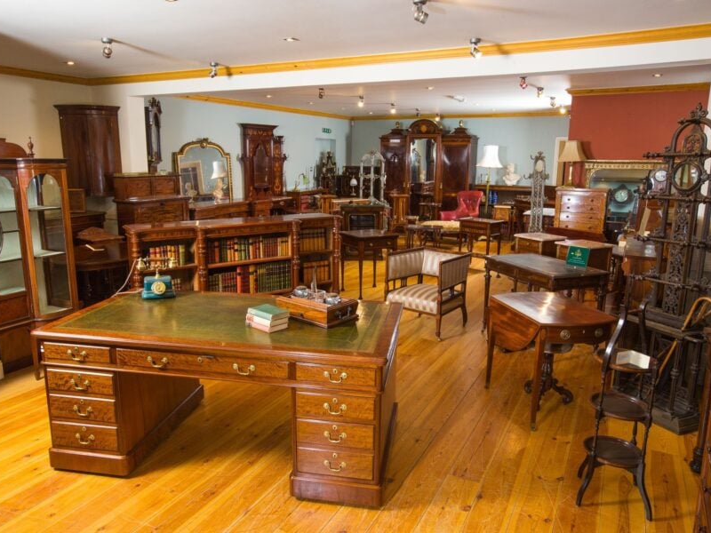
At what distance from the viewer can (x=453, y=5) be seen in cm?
364

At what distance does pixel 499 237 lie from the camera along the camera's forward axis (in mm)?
8833

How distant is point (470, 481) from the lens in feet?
9.86

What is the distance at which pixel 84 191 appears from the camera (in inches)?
255

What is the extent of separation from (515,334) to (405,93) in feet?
19.5

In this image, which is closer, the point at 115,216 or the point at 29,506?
the point at 29,506

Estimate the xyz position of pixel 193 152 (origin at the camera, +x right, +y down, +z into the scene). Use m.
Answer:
(-2.72, -1.91, 8.73)

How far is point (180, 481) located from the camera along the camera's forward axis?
2961 mm

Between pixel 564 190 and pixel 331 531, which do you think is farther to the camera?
pixel 564 190

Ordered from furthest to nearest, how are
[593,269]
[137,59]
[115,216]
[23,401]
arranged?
1. [115,216]
2. [137,59]
3. [593,269]
4. [23,401]

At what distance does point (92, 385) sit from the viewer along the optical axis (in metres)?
2.83

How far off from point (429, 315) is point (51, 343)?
12.7 feet

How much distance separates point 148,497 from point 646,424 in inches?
104

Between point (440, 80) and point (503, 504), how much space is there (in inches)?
157

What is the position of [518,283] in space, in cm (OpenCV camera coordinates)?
(230, 24, 746)

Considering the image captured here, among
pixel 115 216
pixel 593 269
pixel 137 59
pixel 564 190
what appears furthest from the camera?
pixel 564 190

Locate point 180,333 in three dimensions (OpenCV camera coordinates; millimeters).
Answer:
(-935, 359, 2788)

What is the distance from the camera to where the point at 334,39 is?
466 cm

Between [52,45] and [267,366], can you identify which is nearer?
[267,366]

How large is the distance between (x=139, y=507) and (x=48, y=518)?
441 mm

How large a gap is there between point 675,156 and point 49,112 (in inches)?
263

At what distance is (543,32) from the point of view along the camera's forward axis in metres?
4.36

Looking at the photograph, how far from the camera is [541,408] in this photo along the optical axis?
392 centimetres
